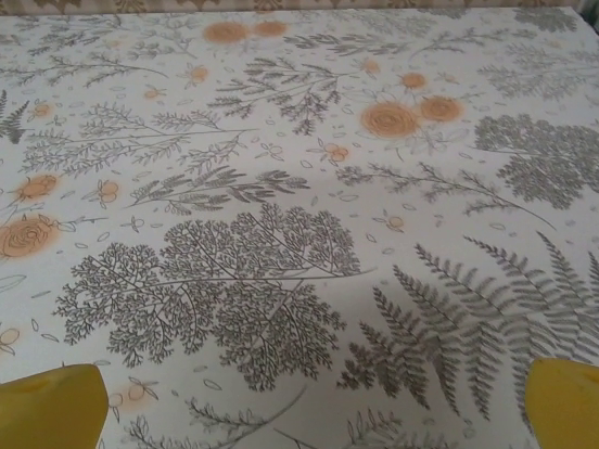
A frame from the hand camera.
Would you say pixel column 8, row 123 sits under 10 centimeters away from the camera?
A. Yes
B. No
B
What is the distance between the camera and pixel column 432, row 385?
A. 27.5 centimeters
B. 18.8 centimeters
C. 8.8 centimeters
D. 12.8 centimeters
B
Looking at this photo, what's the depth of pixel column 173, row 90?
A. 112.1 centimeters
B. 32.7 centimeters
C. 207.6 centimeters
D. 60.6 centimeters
B
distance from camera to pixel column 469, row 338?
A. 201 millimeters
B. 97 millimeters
A
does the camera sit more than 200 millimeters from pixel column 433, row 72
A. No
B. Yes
B
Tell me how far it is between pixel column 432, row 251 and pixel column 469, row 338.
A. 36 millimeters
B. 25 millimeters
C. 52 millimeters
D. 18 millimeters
C
